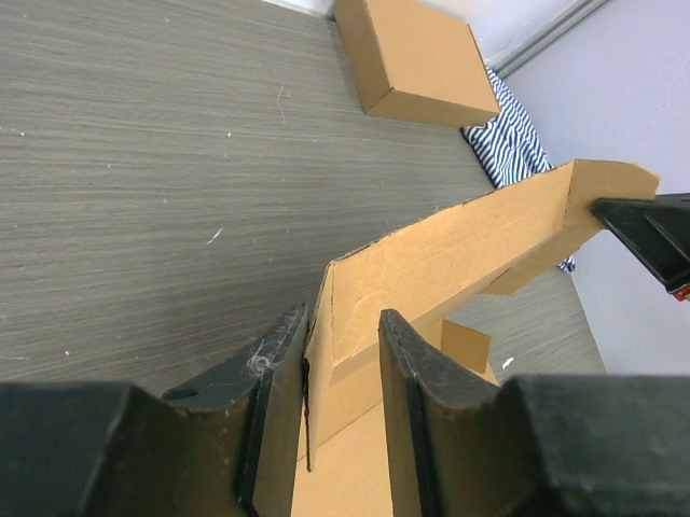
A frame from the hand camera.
From where the camera stands, is the spot at pixel 261,190 or the spot at pixel 140,181 closer?
the spot at pixel 140,181

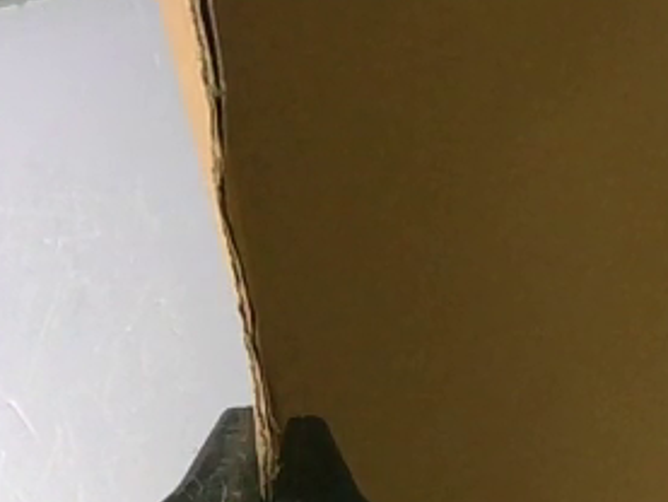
From where the camera stands, is the spot at pixel 242,102 or the spot at pixel 186,440 closer?
the spot at pixel 242,102

